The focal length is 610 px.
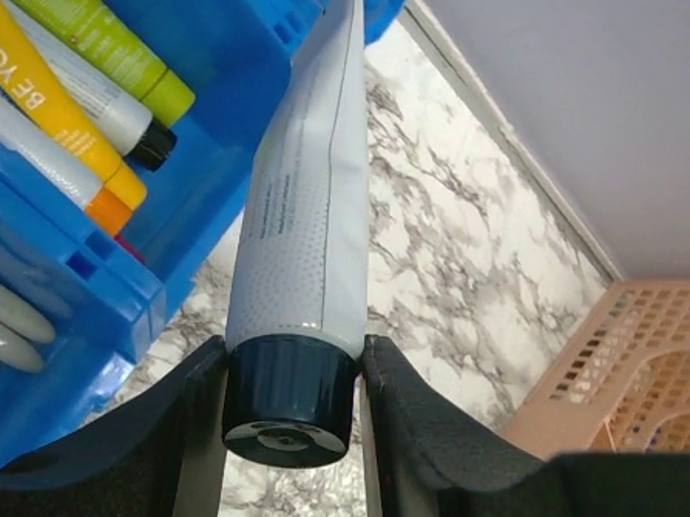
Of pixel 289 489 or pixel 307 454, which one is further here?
pixel 289 489

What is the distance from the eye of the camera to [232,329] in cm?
13.9

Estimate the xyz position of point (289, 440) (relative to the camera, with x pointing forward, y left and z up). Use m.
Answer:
(0.127, 0.012, -0.039)

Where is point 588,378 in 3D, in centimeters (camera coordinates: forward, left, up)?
(62.9, -25.2, -12.5)

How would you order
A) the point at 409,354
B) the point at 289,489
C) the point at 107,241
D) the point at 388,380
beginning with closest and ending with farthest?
the point at 388,380 < the point at 107,241 < the point at 289,489 < the point at 409,354

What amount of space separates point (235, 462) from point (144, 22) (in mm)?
278

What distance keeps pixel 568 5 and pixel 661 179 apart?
232mm

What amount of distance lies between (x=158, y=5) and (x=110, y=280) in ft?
0.537

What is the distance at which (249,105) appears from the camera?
13.74 inches

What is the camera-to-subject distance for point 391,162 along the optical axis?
1.688ft

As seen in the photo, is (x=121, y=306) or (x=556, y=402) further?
(x=556, y=402)

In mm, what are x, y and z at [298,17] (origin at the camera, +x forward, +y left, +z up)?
(308, 24, 122)

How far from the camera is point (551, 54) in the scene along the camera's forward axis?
553mm

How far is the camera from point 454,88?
578 millimetres

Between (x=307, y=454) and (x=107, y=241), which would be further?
(x=107, y=241)

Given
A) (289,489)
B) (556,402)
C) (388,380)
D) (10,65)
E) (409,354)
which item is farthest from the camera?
(556,402)

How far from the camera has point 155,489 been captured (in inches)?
2.94

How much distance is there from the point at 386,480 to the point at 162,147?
11.46 inches

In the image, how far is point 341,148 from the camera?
163mm

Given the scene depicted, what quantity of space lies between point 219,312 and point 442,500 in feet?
1.184

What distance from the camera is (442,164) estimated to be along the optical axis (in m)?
0.560

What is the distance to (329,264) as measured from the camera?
0.141 metres

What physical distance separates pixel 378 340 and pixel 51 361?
240mm
